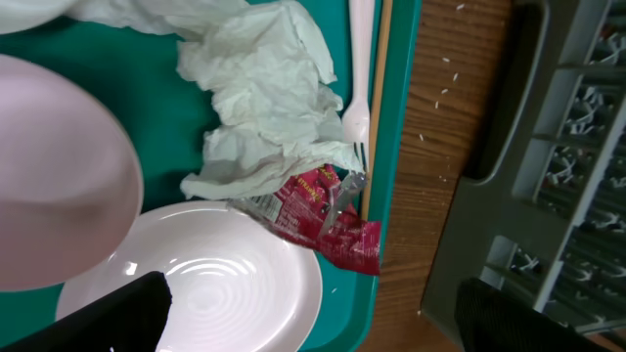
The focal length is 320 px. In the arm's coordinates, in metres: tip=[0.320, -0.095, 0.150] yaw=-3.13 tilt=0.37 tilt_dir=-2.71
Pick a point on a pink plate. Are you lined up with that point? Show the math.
Pink plate: pixel (70, 171)
Where the gripper would land: (252, 178)
Offset right in the image ≈ -0.107 m
Offset up in the image ≈ 0.003 m
Image right, in the arm's axes = (cos(yaw), sin(yaw)) = (cos(-3.13), sin(-3.13)) = (-1.000, -0.012)
Image up, in the arm's axes = (-sin(yaw), cos(yaw)) = (0.012, -1.000)
Move = offset right · image right + offset up · image up = -0.107 · (-1.000, -0.012) + 0.003 · (0.012, -1.000) = (0.107, -0.002) m
New position = tip + move = (0.320, -0.095) + (0.107, -0.002) = (0.427, -0.097) m
Length of the move = √(0.107² + (-0.002)²) = 0.107 m
Lined up (within 0.02 m)? 0.107 ≥ 0.02, so no
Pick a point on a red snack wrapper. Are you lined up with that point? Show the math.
Red snack wrapper: pixel (291, 210)
Where the gripper would land: (252, 178)
Offset right in the image ≈ 0.031 m
Offset up in the image ≈ -0.034 m
Image right, in the arm's axes = (cos(yaw), sin(yaw)) = (cos(-3.13), sin(-3.13)) = (-1.000, -0.012)
Image up, in the arm's axes = (-sin(yaw), cos(yaw)) = (0.012, -1.000)
Move = offset right · image right + offset up · image up = 0.031 · (-1.000, -0.012) + (-0.034) · (0.012, -1.000) = (-0.031, 0.034) m
New position = tip + move = (0.320, -0.095) + (-0.031, 0.034) = (0.289, -0.061) m
Length of the move = √((-0.031)² + 0.034²) = 0.046 m
Lined up (within 0.02 m)? 0.046 ≥ 0.02, so no
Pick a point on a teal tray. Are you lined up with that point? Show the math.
Teal tray: pixel (118, 62)
Where the gripper would land: (252, 178)
Offset right in the image ≈ -0.070 m
Offset up in the image ≈ 0.068 m
Image right, in the arm's axes = (cos(yaw), sin(yaw)) = (cos(-3.13), sin(-3.13)) = (-1.000, -0.012)
Image up, in the arm's axes = (-sin(yaw), cos(yaw)) = (0.012, -1.000)
Move = offset right · image right + offset up · image up = -0.070 · (-1.000, -0.012) + 0.068 · (0.012, -1.000) = (0.071, -0.067) m
New position = tip + move = (0.320, -0.095) + (0.071, -0.067) = (0.391, -0.162) m
Length of the move = √(0.071² + (-0.067)²) = 0.098 m
Lined up (within 0.02 m)? 0.098 ≥ 0.02, so no
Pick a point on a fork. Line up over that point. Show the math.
Fork: pixel (355, 120)
Where the gripper would land: (252, 178)
Offset right in the image ≈ 0.084 m
Offset up in the image ≈ 0.028 m
Image right, in the arm's axes = (cos(yaw), sin(yaw)) = (cos(-3.13), sin(-3.13)) = (-1.000, -0.012)
Image up, in the arm's axes = (-sin(yaw), cos(yaw)) = (0.012, -1.000)
Move = offset right · image right + offset up · image up = 0.084 · (-1.000, -0.012) + 0.028 · (0.012, -1.000) = (-0.084, -0.029) m
New position = tip + move = (0.320, -0.095) + (-0.084, -0.029) = (0.236, -0.124) m
Length of the move = √((-0.084)² + (-0.029)²) = 0.089 m
Lined up before the move (within 0.02 m)? 0.089 ≥ 0.02, so no
